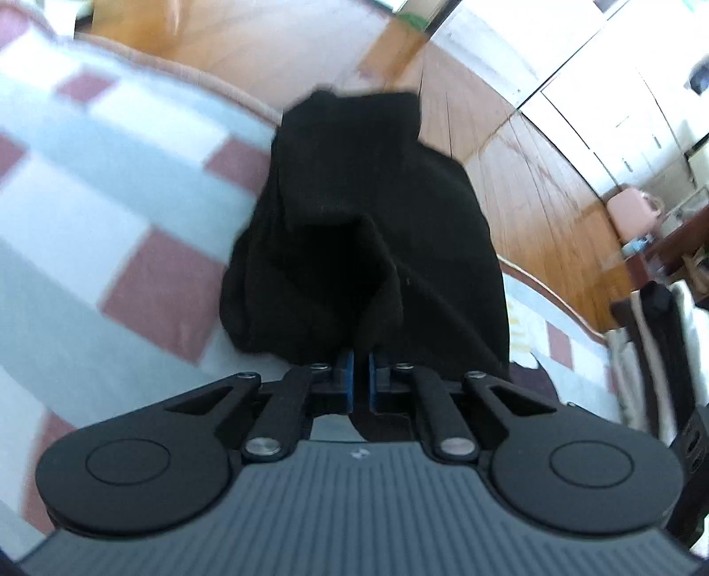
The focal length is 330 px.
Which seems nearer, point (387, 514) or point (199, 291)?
point (387, 514)

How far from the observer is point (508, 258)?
1.254ft

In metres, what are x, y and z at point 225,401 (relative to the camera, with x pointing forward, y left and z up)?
(0.079, 0.035, -0.029)

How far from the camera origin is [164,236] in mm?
179

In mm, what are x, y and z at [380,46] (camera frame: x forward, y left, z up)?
(584, -53, 548)

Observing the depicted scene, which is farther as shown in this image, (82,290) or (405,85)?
(405,85)

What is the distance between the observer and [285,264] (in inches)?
6.62

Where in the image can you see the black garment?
[377,231]

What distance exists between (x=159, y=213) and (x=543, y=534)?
23.5 cm

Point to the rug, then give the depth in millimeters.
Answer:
(111,186), 170 millimeters

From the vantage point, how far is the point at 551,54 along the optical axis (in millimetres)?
779

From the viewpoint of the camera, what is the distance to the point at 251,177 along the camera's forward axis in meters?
0.232

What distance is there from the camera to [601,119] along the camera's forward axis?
897 mm

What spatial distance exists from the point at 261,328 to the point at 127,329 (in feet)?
0.252

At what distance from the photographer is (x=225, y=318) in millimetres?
168

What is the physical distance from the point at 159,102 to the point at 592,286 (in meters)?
0.750

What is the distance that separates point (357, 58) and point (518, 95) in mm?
833

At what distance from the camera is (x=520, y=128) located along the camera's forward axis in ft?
2.832

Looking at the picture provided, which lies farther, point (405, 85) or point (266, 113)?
point (405, 85)
